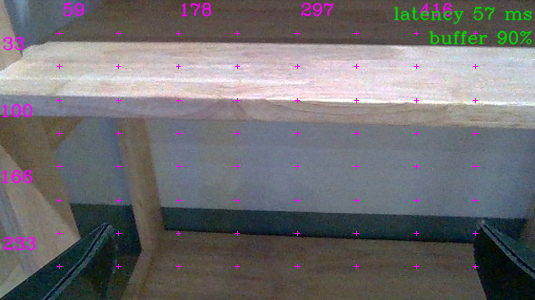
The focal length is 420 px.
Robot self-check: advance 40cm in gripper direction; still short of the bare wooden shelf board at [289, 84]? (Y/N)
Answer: N
